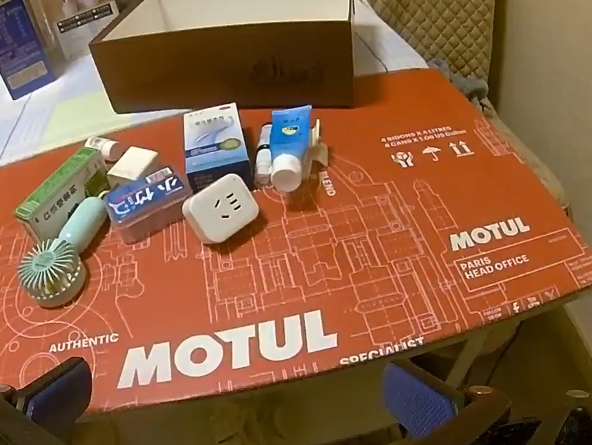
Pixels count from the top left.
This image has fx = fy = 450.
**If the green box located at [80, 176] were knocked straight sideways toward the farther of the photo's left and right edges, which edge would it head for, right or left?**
Right

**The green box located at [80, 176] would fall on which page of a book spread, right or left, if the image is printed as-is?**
Left

